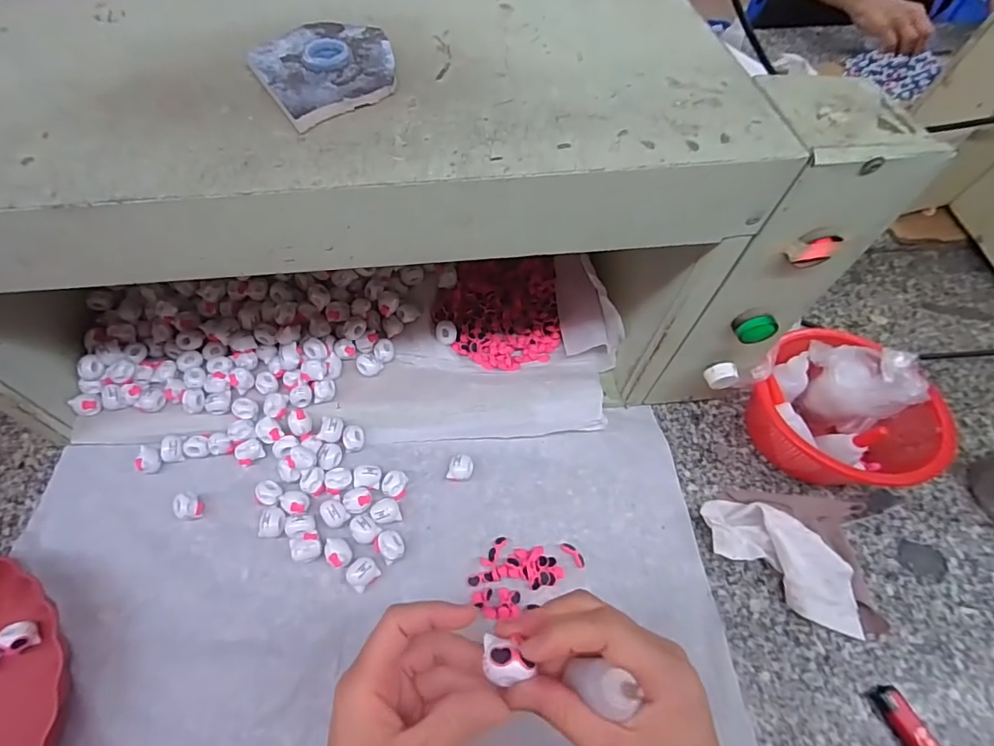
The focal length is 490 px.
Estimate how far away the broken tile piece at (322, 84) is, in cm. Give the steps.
Endpoints: (267, 91), (390, 41)
True size ≈ 8.5 cm
Size in the image = √((390 - 267)² + (91 - 41)²) = 133 px
Depth = focal length × true size / size in the image = 490 × 8.5 / 133 = 31.3 cm
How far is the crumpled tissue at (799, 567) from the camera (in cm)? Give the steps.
Endpoints: (700, 513), (865, 634)
True size ≈ 17.1 cm
Size in the image = √((865 - 700)² + (634 - 513)²) = 205 px
Depth = focal length × true size / size in the image = 490 × 17.1 / 205 = 40.9 cm
